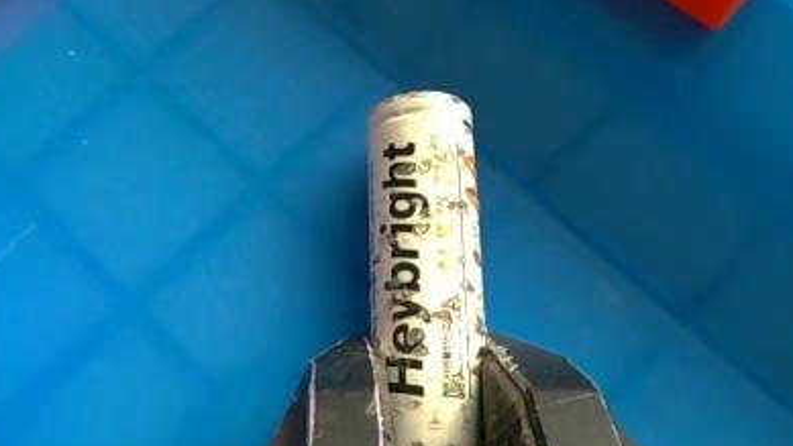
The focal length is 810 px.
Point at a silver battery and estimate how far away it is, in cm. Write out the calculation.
Location: (427, 271)
Endpoints: (372, 285), (482, 282)
Size in pixels = sqrt((482 - 372)^2 + (285 - 282)^2) = 110 px
Physical size ≈ 1.3 cm
Depth = focal length * physical size / size in pixels = 810 * 1.3 / 110 = 9.6 cm
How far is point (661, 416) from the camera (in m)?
0.109
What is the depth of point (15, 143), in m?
0.132
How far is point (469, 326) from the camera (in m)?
0.094
